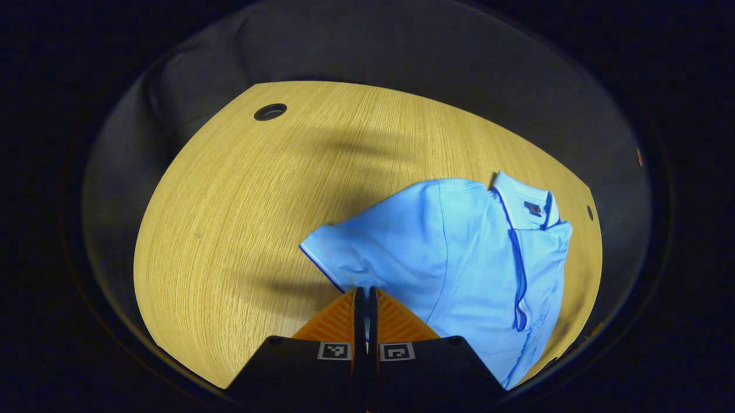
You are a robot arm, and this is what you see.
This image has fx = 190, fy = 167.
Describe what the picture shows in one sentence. Through a wide fisheye view, a gripper with orange and black fingers is positioned at a light blue polo shirt with darker blue trim lying on a light wood-grain table.
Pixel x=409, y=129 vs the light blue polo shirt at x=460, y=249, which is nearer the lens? the light blue polo shirt at x=460, y=249
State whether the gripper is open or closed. Closed or nearly closed
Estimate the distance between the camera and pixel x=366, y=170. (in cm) 22.9 cm
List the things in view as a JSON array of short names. ["light blue polo shirt", "light wood-grain table", "black and orange gripper", "square black-and-white markers", "round black cable holes"]
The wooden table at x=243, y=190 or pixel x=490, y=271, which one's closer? pixel x=490, y=271
